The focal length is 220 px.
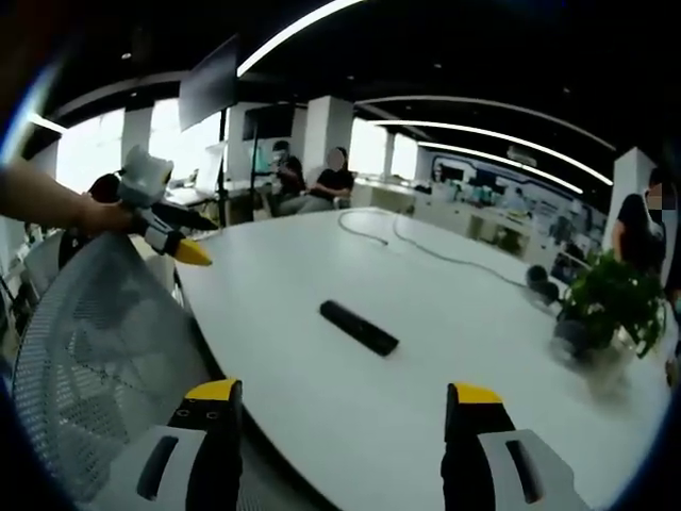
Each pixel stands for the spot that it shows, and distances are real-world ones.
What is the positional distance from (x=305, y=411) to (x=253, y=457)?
85mm

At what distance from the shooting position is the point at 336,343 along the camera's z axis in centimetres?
33.3

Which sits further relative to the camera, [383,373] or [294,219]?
[294,219]

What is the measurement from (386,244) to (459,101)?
12.857 ft

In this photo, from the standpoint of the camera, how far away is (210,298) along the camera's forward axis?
392mm

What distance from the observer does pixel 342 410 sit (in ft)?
0.761

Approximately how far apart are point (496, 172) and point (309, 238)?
6.026 metres

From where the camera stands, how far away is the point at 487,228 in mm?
3555

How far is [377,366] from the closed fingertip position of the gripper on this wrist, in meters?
0.190

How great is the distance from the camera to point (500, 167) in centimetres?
421.8

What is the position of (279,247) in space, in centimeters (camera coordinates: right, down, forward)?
(-18.1, -8.2, 64.9)

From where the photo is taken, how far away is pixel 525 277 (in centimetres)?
66.1

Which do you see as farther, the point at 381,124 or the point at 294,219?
the point at 381,124

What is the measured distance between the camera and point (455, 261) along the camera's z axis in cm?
69.8

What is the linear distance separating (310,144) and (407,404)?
4327 mm

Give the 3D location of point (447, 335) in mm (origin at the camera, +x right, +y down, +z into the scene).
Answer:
(192, 109, 363)

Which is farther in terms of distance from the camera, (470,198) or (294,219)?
(470,198)

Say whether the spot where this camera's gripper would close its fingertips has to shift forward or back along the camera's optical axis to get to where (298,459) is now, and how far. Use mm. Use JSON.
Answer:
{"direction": "forward", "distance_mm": 42}

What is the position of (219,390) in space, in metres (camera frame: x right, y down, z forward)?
(-0.057, 0.054, 0.086)

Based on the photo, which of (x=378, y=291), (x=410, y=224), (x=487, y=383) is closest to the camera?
(x=487, y=383)

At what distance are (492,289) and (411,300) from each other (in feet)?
0.977

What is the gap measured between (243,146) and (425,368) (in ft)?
14.318

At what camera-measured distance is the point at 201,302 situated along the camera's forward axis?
1.230 feet

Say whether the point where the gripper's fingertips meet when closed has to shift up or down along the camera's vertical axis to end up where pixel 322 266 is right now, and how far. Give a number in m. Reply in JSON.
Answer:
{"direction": "up", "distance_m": 0.076}

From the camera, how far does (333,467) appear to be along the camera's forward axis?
0.165m

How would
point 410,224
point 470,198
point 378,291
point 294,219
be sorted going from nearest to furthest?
point 378,291, point 294,219, point 410,224, point 470,198

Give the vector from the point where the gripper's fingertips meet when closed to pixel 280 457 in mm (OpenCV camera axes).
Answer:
(-74, 135, 45)
